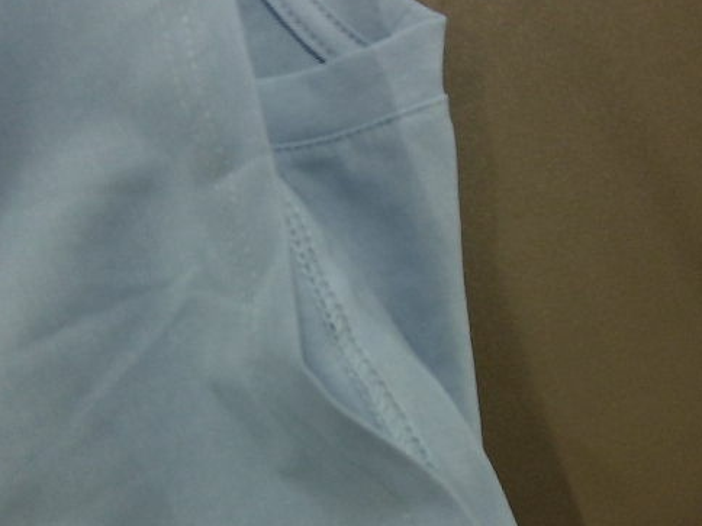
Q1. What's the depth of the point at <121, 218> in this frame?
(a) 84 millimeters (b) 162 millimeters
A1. b

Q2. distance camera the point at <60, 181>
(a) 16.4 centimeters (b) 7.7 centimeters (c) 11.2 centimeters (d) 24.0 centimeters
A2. a

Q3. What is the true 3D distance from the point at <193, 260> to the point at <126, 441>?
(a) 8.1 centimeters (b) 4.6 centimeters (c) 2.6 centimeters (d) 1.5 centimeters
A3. b

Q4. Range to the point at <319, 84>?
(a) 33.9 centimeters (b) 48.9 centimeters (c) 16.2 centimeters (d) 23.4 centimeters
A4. c

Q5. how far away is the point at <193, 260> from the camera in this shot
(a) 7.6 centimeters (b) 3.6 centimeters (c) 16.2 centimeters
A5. c

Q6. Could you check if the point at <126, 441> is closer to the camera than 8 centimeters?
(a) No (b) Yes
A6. a

